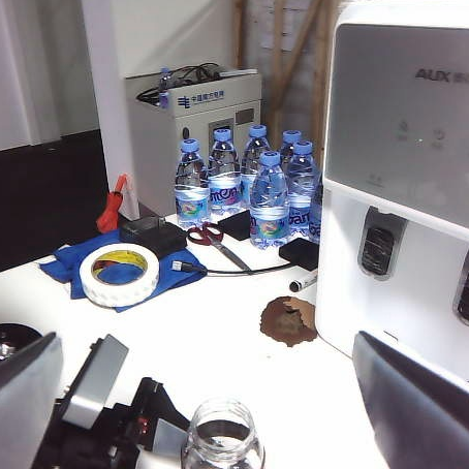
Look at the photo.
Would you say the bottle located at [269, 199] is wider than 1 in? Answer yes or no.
Yes
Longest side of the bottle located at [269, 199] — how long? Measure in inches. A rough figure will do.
I'd say 7 in.
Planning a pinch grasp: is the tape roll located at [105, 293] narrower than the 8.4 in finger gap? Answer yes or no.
Yes
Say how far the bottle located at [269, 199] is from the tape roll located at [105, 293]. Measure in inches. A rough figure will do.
About 12 in apart.
